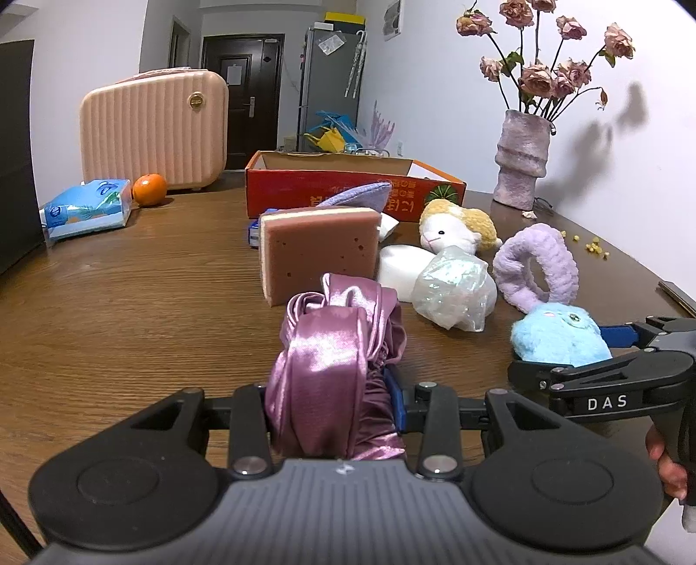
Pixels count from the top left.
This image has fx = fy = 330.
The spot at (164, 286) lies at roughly 26.7 cm from the camera.
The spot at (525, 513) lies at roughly 4.1 cm from the camera.
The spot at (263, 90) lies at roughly 392.0 cm from the camera.
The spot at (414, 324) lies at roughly 25.5 cm from the camera.
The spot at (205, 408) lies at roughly 9.0 cm from the camera.
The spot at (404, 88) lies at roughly 177.1 cm from the camera.
